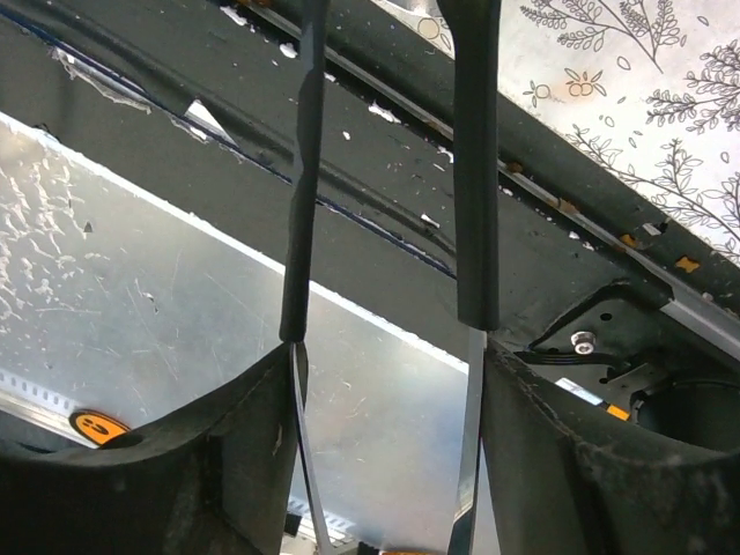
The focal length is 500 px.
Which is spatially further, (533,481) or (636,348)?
(636,348)

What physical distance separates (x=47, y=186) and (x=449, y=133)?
24.1 cm

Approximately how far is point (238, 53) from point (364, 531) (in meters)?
0.543

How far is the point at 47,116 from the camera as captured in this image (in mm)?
268

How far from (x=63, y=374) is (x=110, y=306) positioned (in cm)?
15.5

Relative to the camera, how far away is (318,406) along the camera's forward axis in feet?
1.346

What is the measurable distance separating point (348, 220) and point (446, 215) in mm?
52

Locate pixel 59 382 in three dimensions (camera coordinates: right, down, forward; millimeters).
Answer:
(-300, 101, 494)

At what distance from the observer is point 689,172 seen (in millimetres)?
206

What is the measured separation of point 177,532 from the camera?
0.062m

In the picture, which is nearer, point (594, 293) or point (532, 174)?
point (532, 174)

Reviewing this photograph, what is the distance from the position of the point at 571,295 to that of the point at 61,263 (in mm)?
337

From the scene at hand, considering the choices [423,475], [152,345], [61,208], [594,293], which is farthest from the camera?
[423,475]

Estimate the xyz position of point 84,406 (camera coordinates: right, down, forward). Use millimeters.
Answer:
(-292, 132, 521)

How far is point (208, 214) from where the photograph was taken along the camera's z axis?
11.35 inches

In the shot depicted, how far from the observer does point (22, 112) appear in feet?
0.887

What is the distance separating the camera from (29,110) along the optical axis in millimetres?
267

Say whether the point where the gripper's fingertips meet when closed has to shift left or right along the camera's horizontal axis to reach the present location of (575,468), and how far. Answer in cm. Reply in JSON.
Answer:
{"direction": "right", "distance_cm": 2.1}

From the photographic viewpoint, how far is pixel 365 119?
0.227 metres

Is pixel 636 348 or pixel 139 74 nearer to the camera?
pixel 139 74

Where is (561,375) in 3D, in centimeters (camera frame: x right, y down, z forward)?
(11.7, 6.0, 30.0)

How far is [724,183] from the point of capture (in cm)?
20.6

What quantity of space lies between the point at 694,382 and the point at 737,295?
0.052 m

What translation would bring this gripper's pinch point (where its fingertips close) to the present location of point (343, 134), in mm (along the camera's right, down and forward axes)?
(-18, -87, 86)

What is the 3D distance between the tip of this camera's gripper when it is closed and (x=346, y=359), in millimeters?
210

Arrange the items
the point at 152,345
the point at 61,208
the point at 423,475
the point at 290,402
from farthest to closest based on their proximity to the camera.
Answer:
the point at 423,475 > the point at 152,345 > the point at 61,208 > the point at 290,402

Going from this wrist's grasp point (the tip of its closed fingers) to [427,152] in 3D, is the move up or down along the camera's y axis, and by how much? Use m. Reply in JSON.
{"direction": "up", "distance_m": 0.078}
